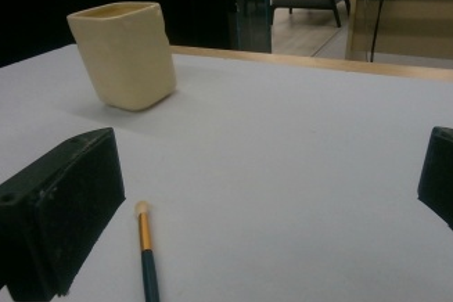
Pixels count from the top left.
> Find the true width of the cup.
approximately 99 millimetres
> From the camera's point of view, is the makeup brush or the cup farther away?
the cup
